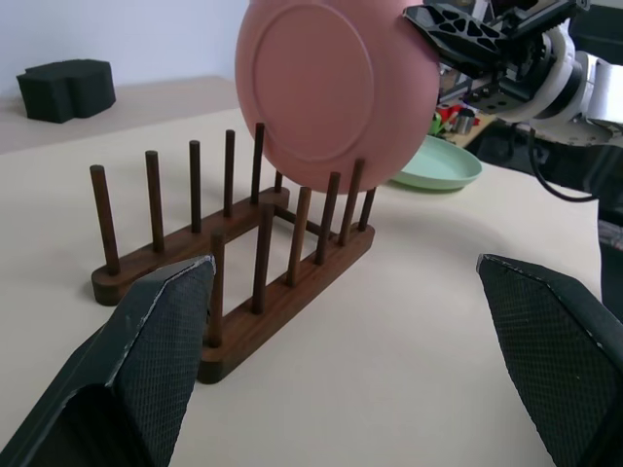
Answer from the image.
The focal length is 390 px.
From the viewpoint of this photo, the spot at (303, 222) is 25cm away.
The spot at (569, 280) is at a depth of 8cm.
Seen from the camera, the spot at (568, 260) lies at a depth of 41cm.
Checking the spot at (368, 422) against the spot at (462, 188), the farther from the camera turns out to be the spot at (462, 188).
In camera coordinates, the spot at (457, 94) has a depth of 30cm.
